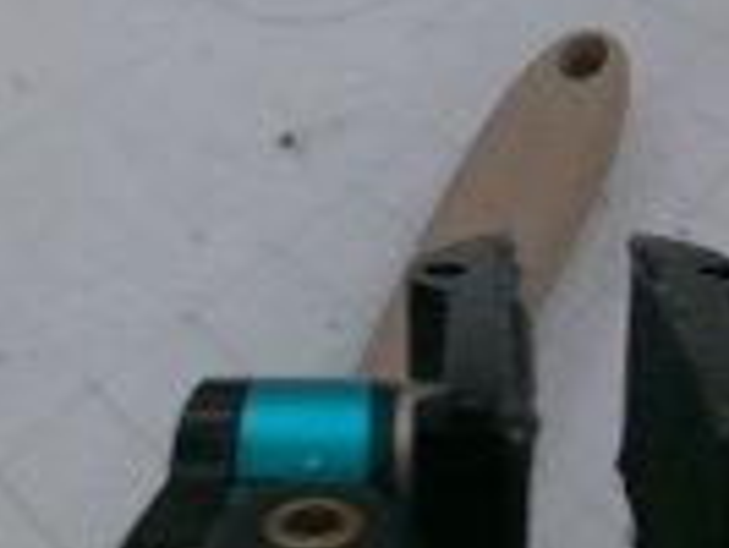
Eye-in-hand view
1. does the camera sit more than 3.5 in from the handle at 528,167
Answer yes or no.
yes
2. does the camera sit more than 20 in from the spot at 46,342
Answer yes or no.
no
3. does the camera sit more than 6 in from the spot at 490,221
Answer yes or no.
yes
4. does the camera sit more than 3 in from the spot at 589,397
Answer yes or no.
yes
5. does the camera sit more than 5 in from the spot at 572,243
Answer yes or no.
yes
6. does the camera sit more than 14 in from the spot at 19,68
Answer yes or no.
no
